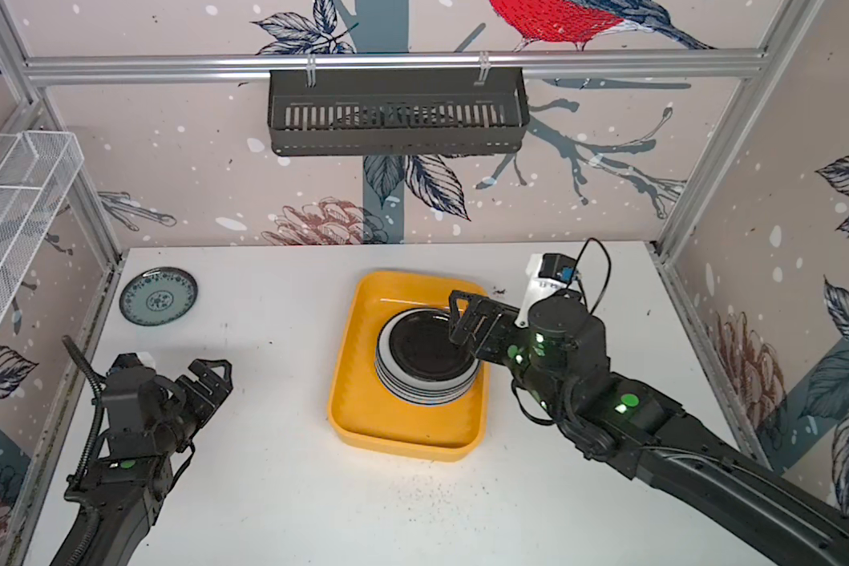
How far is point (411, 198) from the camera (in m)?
1.18
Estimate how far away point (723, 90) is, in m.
1.00
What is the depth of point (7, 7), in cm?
88.0
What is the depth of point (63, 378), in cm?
109.0
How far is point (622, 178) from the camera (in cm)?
114.8
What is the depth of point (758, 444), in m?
0.99
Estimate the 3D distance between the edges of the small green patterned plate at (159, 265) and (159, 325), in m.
0.14
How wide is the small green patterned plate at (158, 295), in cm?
15.3
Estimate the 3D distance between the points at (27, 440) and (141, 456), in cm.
44.7
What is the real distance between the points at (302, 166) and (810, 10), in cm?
84.1
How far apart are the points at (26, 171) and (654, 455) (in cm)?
94.2
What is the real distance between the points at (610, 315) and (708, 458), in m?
0.66
